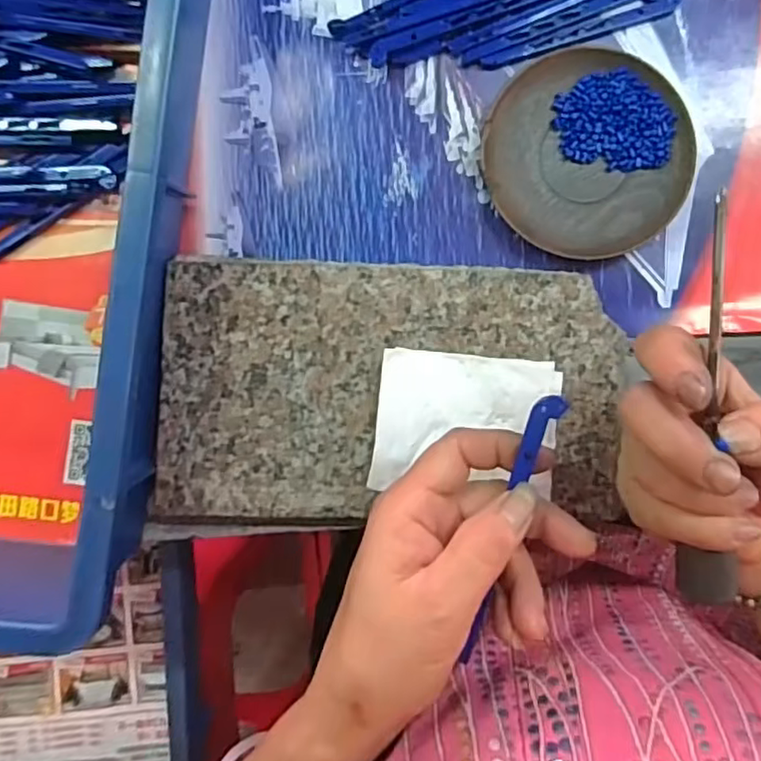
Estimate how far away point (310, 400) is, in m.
0.333
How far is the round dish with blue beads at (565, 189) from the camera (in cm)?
35.8
